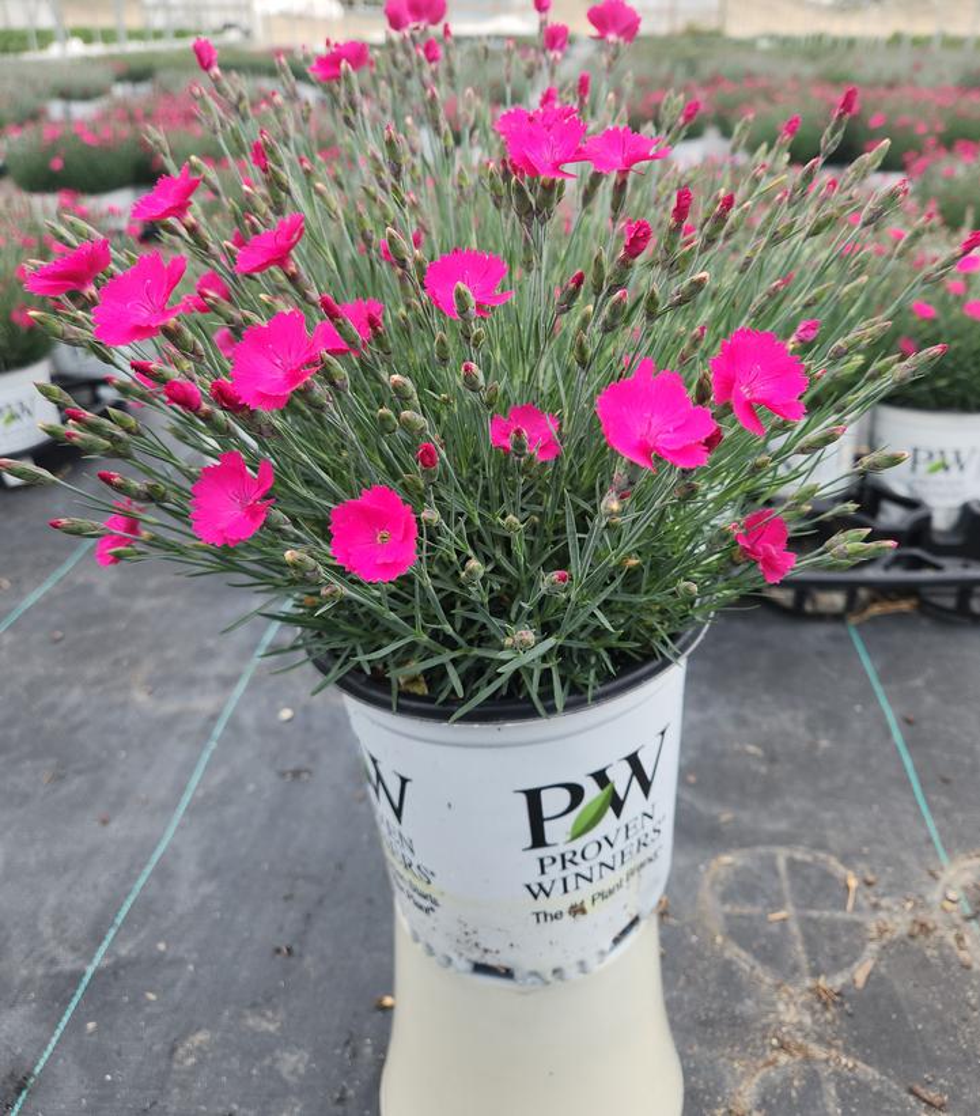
**What's your best estimate of how long the black pot rim located at (x=506, y=703) is?**
about 15.0 centimetres

